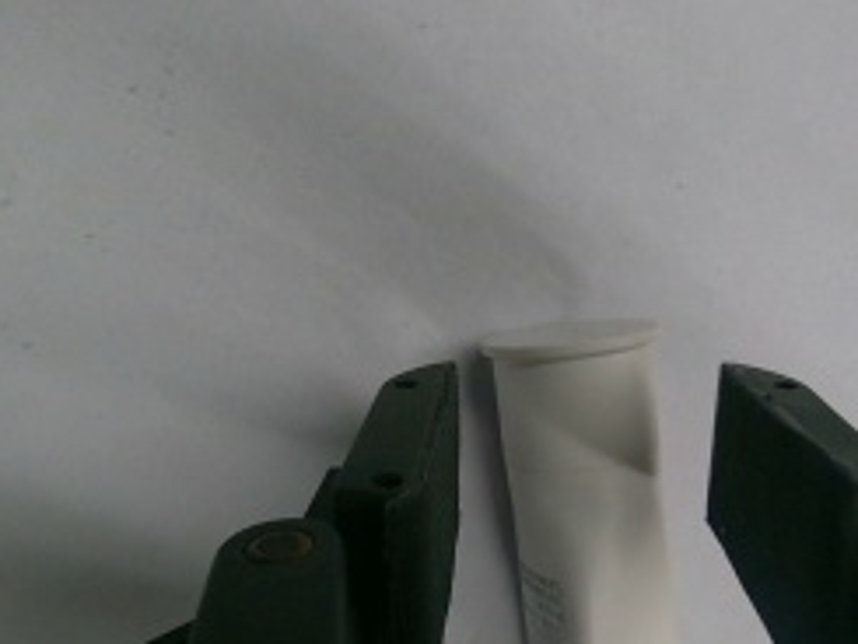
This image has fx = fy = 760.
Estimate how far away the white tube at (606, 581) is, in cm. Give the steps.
Physical size ≈ 2.4 cm
Endpoints: (520, 588), (671, 576)
Size in pixels = √((671 - 520)² + (588 - 576)²) = 151 px
Distance = focal length × physical size / size in pixels = 760 × 2.4 / 151 = 12.1 cm
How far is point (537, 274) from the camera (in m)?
0.129
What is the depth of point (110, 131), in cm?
9.9
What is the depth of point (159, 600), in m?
0.108
